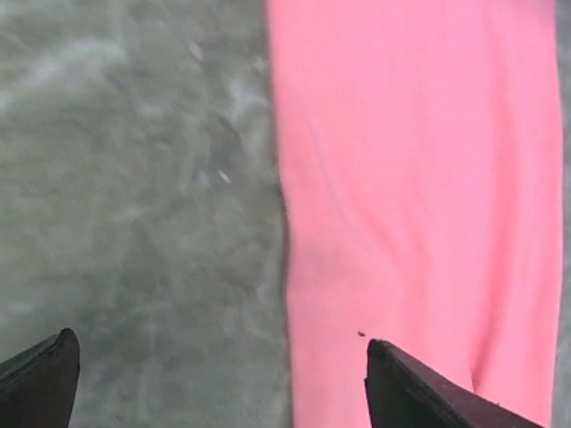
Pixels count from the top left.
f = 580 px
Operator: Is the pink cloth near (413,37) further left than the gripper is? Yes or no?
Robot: No.
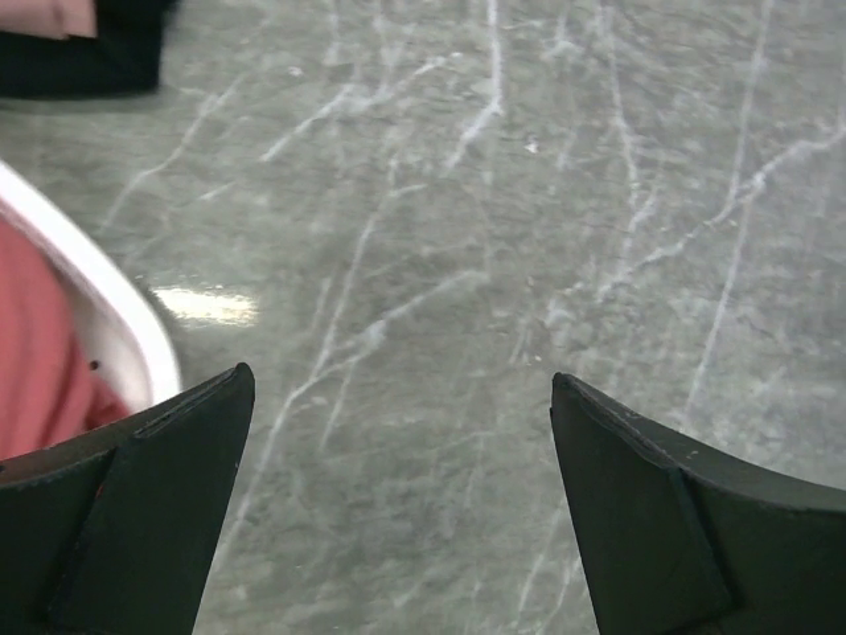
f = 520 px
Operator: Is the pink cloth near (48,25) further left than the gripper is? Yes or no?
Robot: Yes.
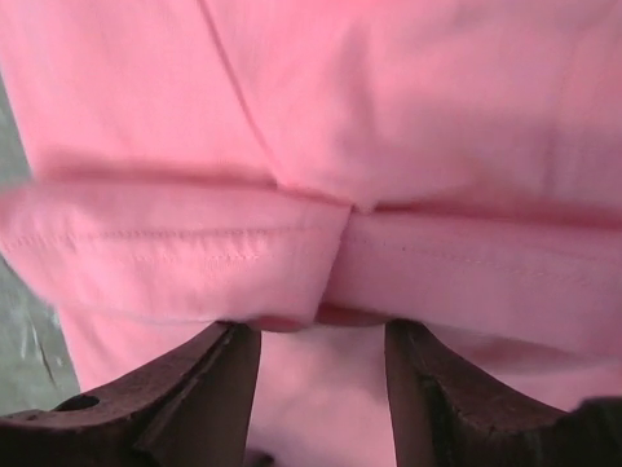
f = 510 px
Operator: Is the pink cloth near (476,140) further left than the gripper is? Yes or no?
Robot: No.
